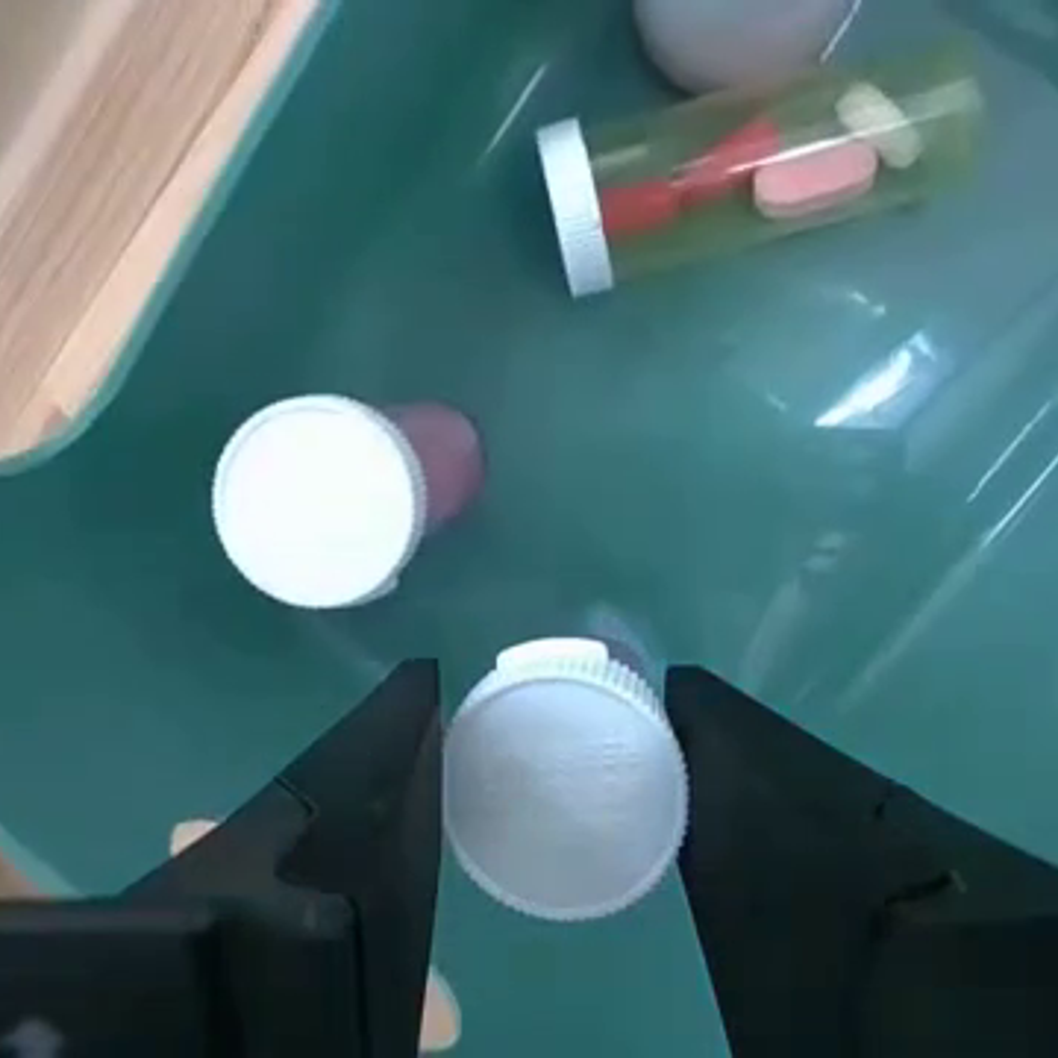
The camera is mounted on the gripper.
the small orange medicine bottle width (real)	2.3 centimetres
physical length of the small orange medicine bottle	6.6 centimetres
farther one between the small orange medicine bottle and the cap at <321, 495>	the small orange medicine bottle
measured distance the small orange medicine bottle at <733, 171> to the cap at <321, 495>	8.6 centimetres
